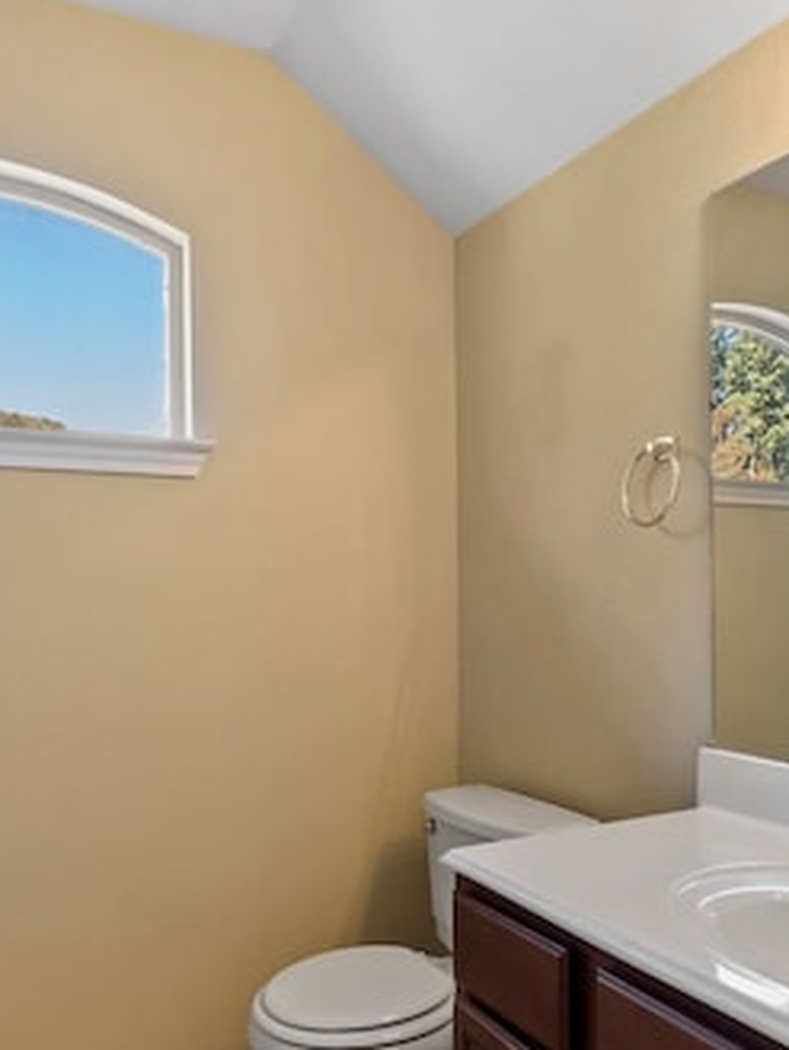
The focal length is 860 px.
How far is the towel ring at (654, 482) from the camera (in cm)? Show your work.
Opposite edges: (656, 436), (648, 529)
Physical size ≈ 18.4 cm
Apparent size = √((656 − 648)² + (529 − 436)²) = 93 px
Depth = focal length × physical size ÷ apparent size = 860 × 18.4 ÷ 93 = 170.2 cm
